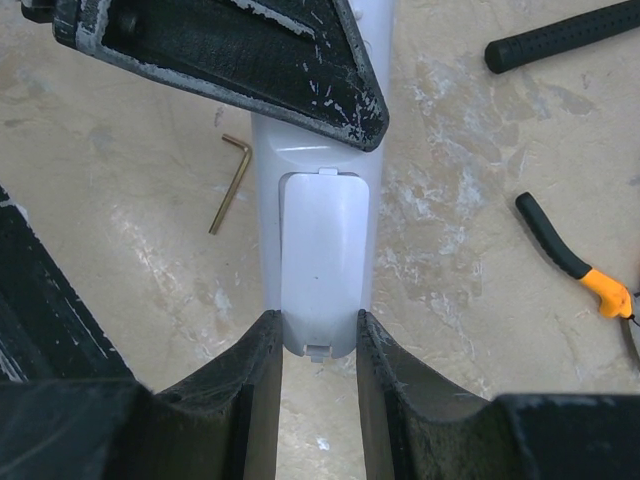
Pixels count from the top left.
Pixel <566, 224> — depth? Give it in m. 0.27 m
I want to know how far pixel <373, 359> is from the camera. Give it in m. 0.10 m
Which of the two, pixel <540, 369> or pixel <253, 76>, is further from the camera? pixel <540, 369>
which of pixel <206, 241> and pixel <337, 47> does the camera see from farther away pixel <206, 241>
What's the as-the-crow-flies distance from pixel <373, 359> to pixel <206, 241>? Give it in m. 0.20 m
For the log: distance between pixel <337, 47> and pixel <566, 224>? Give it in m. 0.22 m
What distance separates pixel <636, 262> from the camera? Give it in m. 0.27 m
